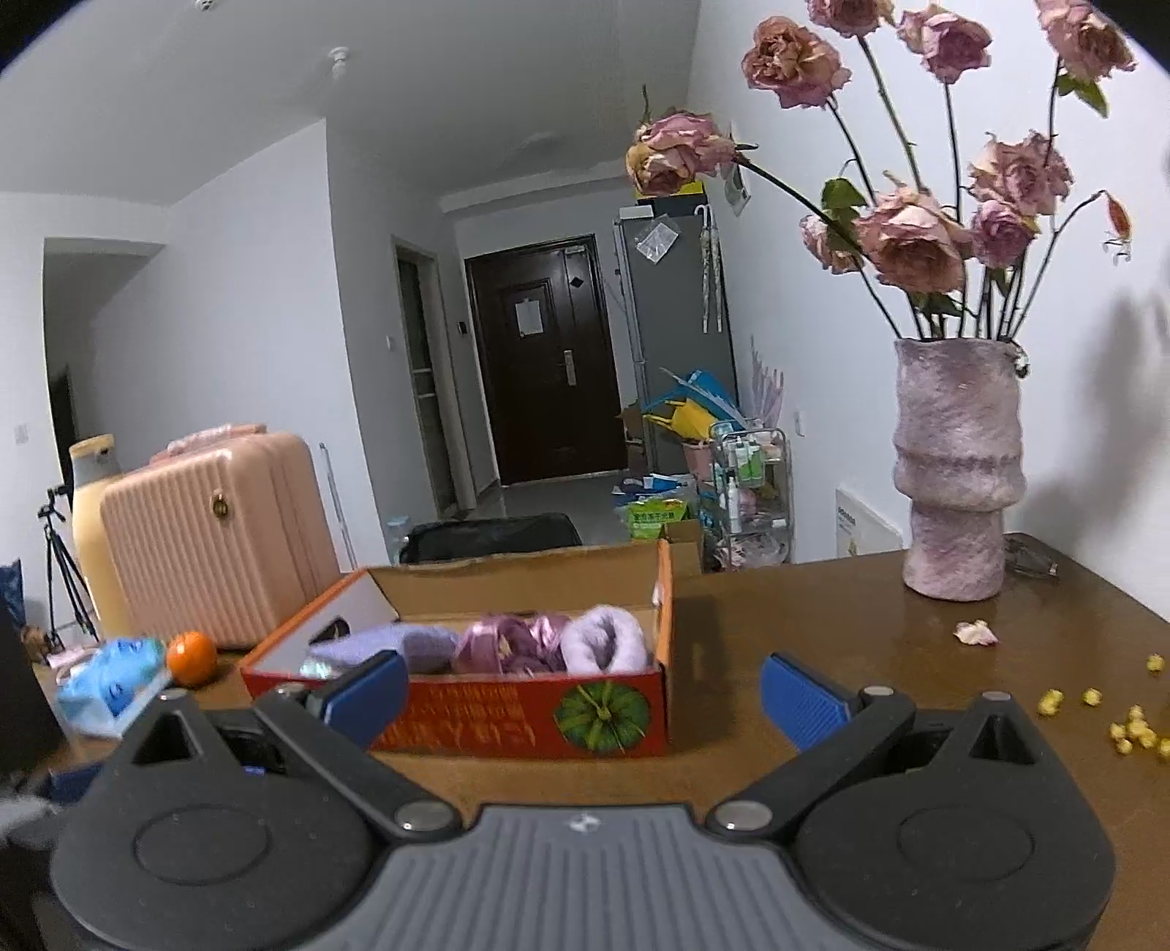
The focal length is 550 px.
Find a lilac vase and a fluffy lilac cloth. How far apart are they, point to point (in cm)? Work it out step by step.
Lilac vase: pixel (956, 440), depth ≈ 37.8 cm
Fluffy lilac cloth: pixel (603, 641), depth ≈ 38.5 cm
Offset in the image plane ≈ 33.7 cm
Depth offset = 38.5 - 37.8 = 0.7 cm
Total distance = sqrt(offset in the image plane^2 + depth offset^2) = sqrt(33.7^2 + 0.7^2) = 33.7 cm
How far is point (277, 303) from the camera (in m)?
2.470
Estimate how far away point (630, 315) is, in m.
2.826
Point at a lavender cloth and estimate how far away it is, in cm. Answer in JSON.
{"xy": [428, 648], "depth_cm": 41.1}
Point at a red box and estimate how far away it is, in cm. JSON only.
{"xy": [453, 715], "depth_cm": 33.1}
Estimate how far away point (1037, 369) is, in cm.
47.1
